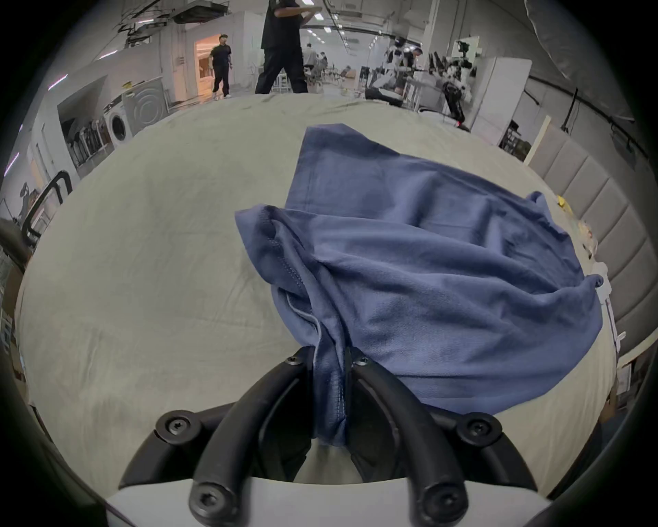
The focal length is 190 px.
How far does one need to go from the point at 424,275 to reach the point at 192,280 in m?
0.145

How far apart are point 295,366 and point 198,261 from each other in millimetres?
95

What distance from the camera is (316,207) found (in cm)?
14.6

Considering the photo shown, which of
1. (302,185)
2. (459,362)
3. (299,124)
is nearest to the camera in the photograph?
(459,362)

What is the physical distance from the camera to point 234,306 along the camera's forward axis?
0.101 m

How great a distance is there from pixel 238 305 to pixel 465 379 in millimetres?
143

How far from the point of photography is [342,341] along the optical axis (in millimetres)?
97

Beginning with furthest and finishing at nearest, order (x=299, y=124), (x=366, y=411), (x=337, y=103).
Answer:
(x=337, y=103), (x=299, y=124), (x=366, y=411)

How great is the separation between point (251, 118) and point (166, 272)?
14.32 inches

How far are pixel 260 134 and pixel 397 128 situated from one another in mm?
289

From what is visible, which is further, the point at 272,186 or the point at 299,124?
the point at 299,124

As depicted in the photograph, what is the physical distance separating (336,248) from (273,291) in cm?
4.5

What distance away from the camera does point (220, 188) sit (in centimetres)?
16.0

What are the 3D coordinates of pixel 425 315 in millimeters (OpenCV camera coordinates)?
(55, 29, 101)

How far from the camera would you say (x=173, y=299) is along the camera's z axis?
0.318 feet

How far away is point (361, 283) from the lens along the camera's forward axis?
111 millimetres

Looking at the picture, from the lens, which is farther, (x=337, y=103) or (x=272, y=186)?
(x=337, y=103)

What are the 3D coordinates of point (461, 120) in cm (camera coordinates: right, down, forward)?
(172.5, -187.6, 168.6)

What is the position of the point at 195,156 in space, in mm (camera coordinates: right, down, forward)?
(-188, -151, 204)

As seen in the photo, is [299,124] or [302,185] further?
[299,124]

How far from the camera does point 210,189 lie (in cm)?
15.9

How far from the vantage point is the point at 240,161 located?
190mm

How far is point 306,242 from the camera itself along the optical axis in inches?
4.74
